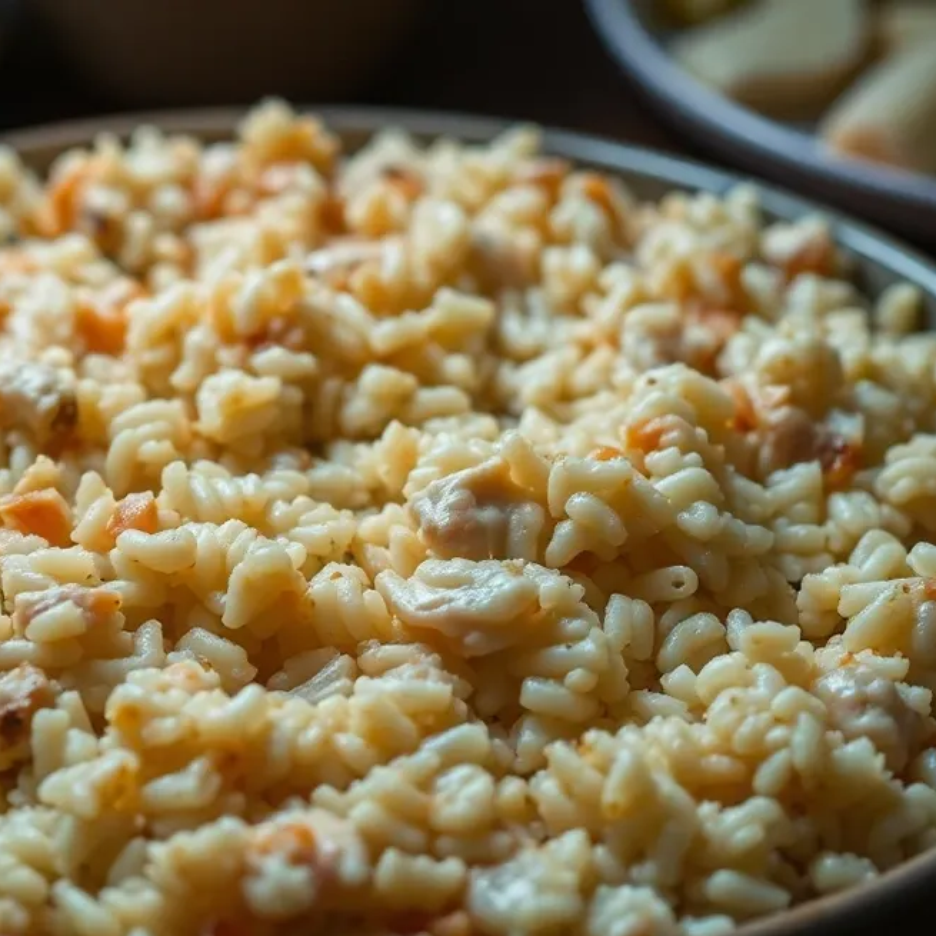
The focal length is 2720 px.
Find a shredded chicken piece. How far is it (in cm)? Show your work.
Location: (468, 602)
Edges: (373, 586), (539, 608)
Size in the image = √((539 − 373)² + (608 − 586)²) = 167 px
Real size ≈ 2.2 cm
Distance from the camera = focal length × real size / size in the image = 2720 × 2.2 / 167 = 35.8 cm
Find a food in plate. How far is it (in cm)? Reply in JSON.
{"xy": [319, 559], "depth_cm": 38.5}
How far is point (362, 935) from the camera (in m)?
0.335
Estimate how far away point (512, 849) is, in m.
0.345
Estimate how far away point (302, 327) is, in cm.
41.4
